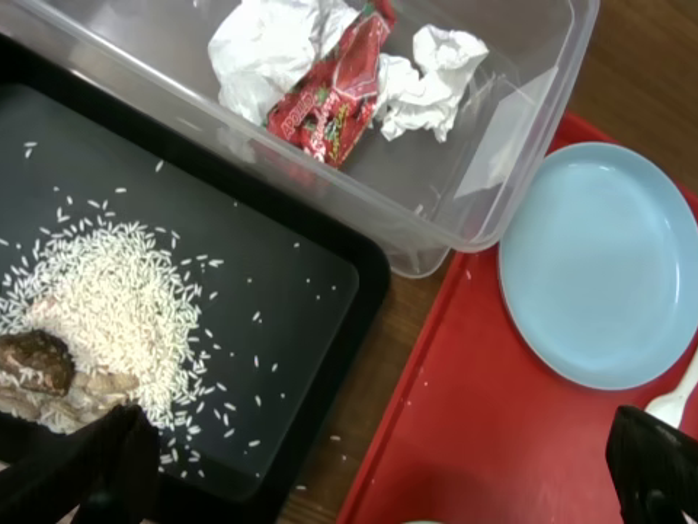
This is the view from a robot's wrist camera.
Judge whether the spot at pixel 306,67 lies more than 6 in away from the camera.
A: No
B: Yes
B

Please identify which of the spot at pixel 19,125 and the spot at pixel 634,227 is nearest the camera.
A: the spot at pixel 19,125
B: the spot at pixel 634,227
A

How distant is the spot at pixel 306,67 from the spot at pixel 111,396?
A: 16.4 in
B: 30.3 in
C: 8.9 in
C

Say the depth of the spot at pixel 668,352.
A: 21.9 in
B: 13.5 in
B

The spot at pixel 111,396 — depth?
A: 22.4 in
B: 10.9 in
B

Camera-to-spot at pixel 229,249 range?
A: 5.6 in
B: 12.0 in
C: 2.6 in
B

